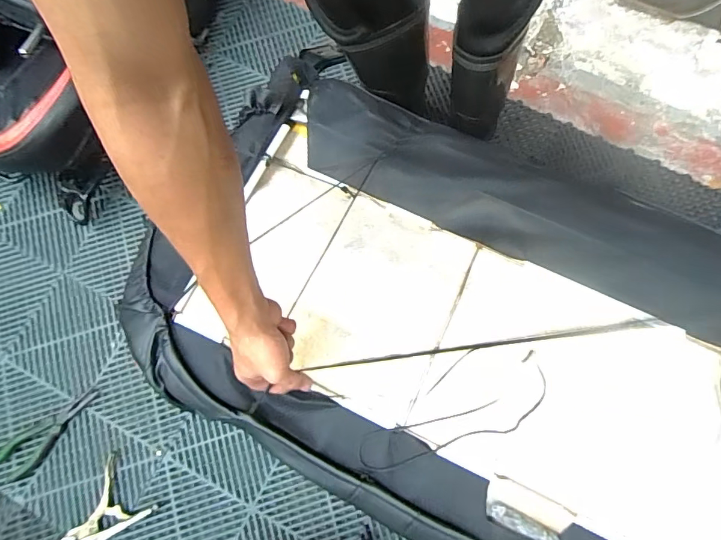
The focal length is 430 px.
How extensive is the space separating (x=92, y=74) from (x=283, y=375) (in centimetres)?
31.9

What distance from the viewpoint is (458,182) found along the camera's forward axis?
2.209ft

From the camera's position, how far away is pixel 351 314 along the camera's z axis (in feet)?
2.039

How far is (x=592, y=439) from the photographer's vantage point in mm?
551

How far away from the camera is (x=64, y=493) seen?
33.12 inches

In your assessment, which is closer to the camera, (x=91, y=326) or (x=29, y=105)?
(x=29, y=105)

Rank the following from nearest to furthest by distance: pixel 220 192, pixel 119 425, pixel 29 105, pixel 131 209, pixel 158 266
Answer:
pixel 220 192, pixel 158 266, pixel 29 105, pixel 119 425, pixel 131 209

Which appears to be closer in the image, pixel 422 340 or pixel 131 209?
pixel 422 340

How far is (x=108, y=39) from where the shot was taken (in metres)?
0.248

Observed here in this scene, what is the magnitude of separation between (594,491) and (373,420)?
0.300 m

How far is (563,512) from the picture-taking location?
542 mm

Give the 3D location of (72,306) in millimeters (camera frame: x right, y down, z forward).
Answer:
(-577, 72, 920)

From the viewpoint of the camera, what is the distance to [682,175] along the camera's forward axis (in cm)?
86.9

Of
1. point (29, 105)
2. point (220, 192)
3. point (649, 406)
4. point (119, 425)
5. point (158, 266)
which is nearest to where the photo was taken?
point (220, 192)

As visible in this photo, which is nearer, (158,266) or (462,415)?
(462,415)

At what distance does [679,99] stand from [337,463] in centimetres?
104.4

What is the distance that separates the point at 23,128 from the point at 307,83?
45.5cm

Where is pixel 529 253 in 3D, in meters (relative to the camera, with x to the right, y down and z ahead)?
(0.263, -0.026, 0.643)

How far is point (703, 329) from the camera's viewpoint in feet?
1.942

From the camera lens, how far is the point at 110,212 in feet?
3.140

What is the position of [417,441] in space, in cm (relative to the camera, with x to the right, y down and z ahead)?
(7.8, 23.0, 57.5)

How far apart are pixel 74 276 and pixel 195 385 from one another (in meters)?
0.505

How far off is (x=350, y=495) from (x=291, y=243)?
1.178ft
